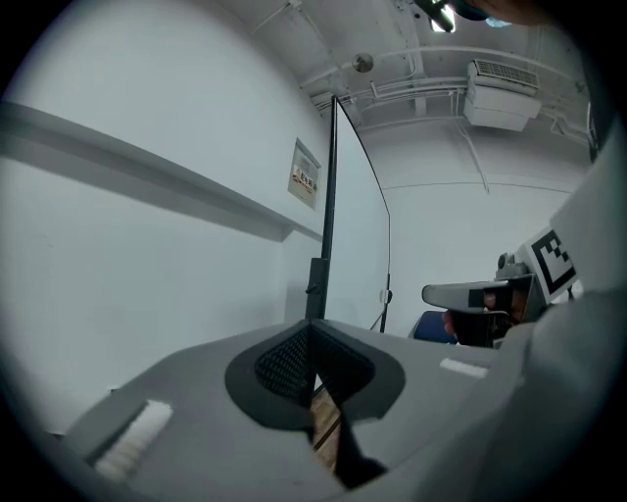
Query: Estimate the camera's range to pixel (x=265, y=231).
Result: Around 1083 millimeters.
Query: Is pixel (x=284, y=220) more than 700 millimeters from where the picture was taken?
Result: Yep.
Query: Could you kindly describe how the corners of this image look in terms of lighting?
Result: The corners are dark, with a rounded black vignette around the view.
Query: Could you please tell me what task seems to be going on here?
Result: Unclear; gripper isn't visibly handling anything
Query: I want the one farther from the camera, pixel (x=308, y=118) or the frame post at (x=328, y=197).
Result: Pixel (x=308, y=118).
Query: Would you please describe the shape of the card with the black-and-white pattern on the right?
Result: The card looks roughly square, with straight edges.
